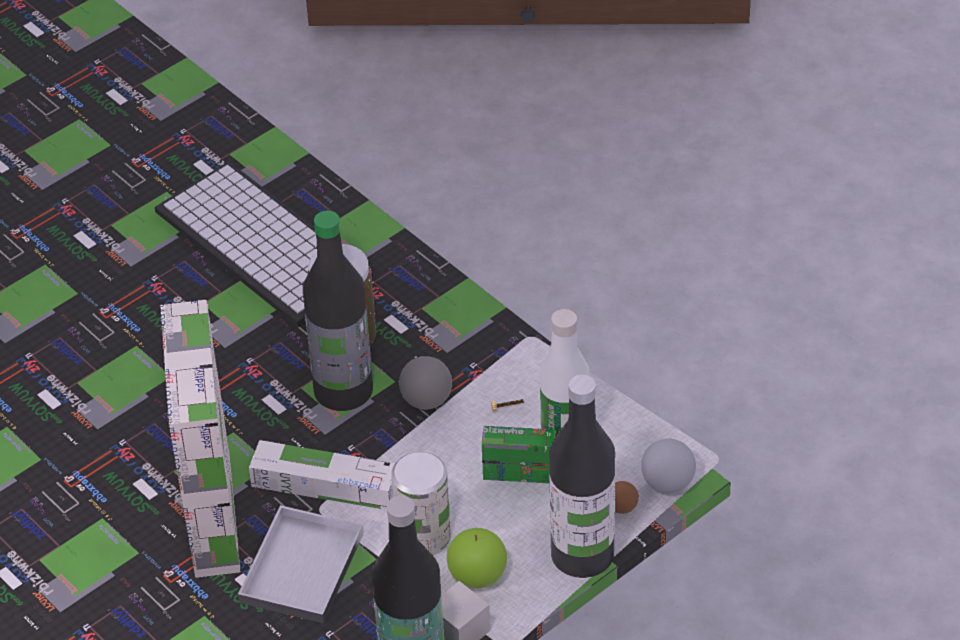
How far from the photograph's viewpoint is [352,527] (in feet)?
10.667

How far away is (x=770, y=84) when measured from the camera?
4.940 meters

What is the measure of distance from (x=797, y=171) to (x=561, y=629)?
3.589ft

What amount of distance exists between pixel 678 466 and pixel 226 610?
0.567 meters

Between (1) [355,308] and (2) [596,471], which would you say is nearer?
(2) [596,471]

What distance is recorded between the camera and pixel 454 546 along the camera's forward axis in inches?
124.69

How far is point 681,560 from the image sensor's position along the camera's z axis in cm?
418.4

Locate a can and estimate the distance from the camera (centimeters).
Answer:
[427,496], 314.9 centimeters

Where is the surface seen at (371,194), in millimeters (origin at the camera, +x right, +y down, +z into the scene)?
(-192, -222, 4770)

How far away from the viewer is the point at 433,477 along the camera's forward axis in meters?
3.157

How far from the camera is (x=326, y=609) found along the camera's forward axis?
3.166 meters

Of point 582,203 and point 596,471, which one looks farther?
point 582,203

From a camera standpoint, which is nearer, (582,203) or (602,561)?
(602,561)

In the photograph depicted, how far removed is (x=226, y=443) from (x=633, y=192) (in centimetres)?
163.4

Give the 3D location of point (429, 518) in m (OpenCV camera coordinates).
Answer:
(-0.060, 0.234, 3.179)

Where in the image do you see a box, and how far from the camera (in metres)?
(199, 438), 3.041 metres

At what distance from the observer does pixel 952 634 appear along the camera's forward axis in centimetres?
407.1

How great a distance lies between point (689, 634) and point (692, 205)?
93.6 centimetres

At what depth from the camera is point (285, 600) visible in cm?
318.8
